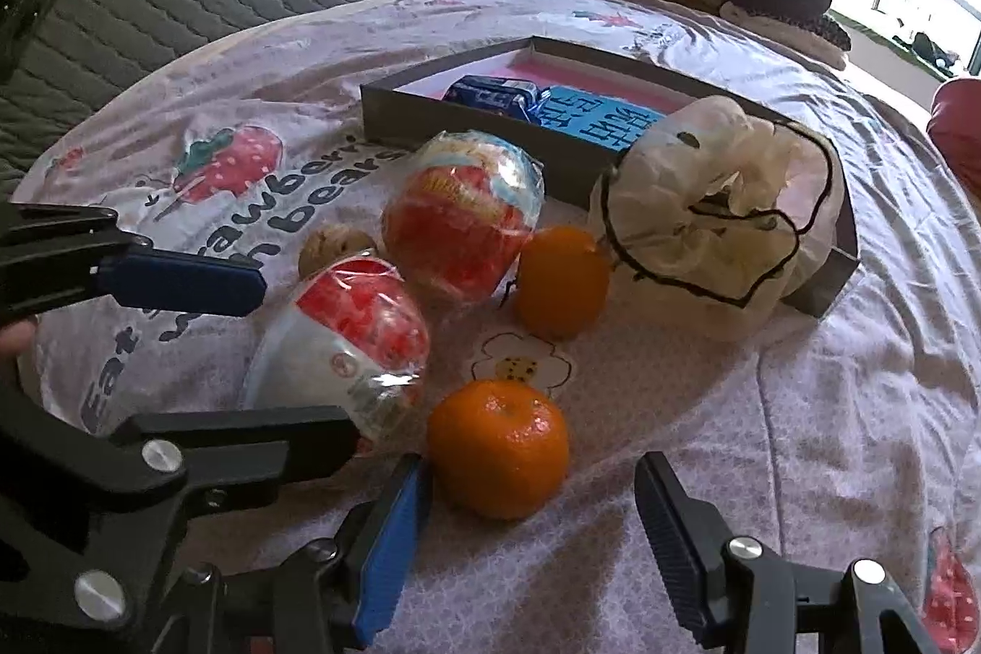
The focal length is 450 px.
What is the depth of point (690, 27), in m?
0.611
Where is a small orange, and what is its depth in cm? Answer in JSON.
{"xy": [498, 437], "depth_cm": 11.3}
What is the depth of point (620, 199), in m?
0.137
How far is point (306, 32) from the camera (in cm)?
42.7
